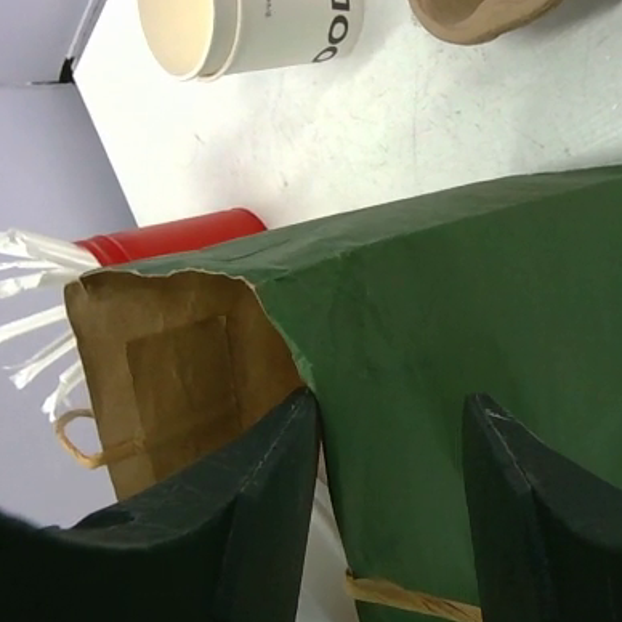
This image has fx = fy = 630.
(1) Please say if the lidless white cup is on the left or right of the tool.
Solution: To line up with the lidless white cup, the gripper must shift left.
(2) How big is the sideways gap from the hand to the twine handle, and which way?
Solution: Lining my fingers up with the twine handle takes a sideways move of 0.4 centimetres to the right.
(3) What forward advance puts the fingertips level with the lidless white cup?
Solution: Measured along the approach axis, the fingertips are short of the lidless white cup by 28.0 centimetres.
